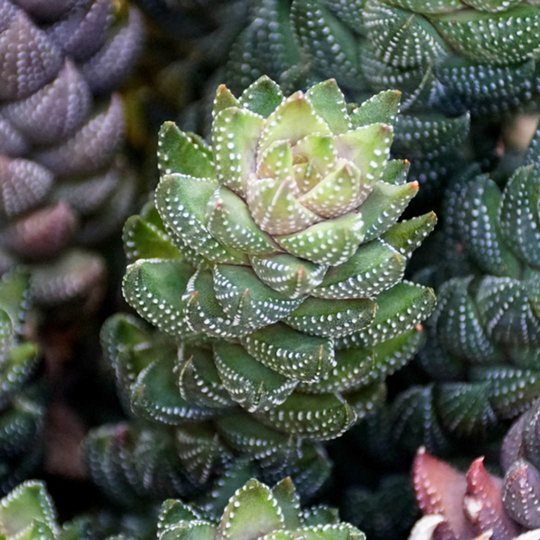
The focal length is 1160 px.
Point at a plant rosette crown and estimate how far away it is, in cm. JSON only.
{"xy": [280, 263], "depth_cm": 16.3}
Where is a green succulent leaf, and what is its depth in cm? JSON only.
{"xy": [366, 364], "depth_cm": 18.5}
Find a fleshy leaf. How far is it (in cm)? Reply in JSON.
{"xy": [291, 352], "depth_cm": 17.1}
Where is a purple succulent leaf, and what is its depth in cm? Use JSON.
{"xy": [88, 143], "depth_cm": 20.6}
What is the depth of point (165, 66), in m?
0.242
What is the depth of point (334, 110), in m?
0.172
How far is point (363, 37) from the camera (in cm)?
20.3
